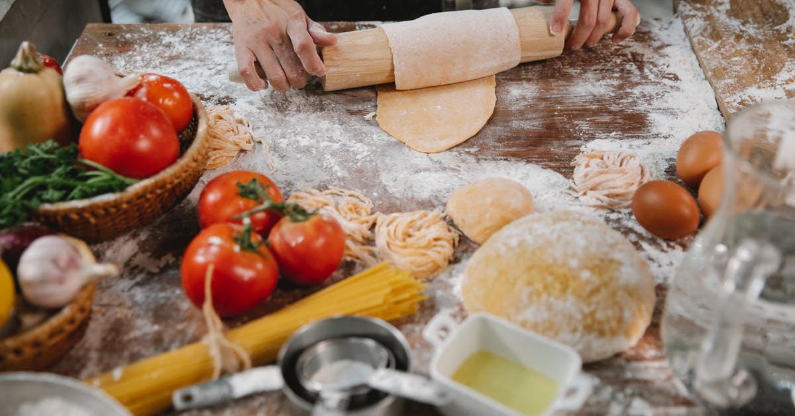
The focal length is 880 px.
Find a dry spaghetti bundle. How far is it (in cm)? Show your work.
Location: (262, 336)
Endpoints: (88, 383), (413, 278)
Span in pixels = √((413 − 88)² + (383 − 278)²) = 342 px
Actual span ≈ 24.3 cm
Distance = focal length × actual span ÷ span in pixels = 880 × 24.3 ÷ 342 = 62.5 cm
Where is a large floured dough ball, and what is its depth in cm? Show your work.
Location: (564, 283)
Endpoints: (472, 257), (652, 307)
Span in pixels = √((652 − 472)² + (307 − 257)²) = 187 px
Actual span ≈ 13.7 cm
Distance = focal length × actual span ÷ span in pixels = 880 × 13.7 ÷ 187 = 64.5 cm
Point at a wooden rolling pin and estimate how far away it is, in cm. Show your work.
Location: (380, 66)
Endpoints: (230, 79), (619, 22)
Span in pixels = √((619 − 230)² + (79 − 22)²) = 393 px
Actual span ≈ 41.0 cm
Distance = focal length × actual span ÷ span in pixels = 880 × 41.0 ÷ 393 = 91.8 cm
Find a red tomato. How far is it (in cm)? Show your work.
Location: (130, 138)
Endpoints: (83, 127), (179, 149)
Span in pixels = √((179 − 83)² + (149 − 127)²) = 98 px
Actual span ≈ 7.7 cm
Distance = focal length × actual span ÷ span in pixels = 880 × 7.7 ÷ 98 = 69.1 cm
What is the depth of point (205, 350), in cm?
60.9
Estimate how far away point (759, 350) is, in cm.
63.4
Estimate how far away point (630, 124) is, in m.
0.888
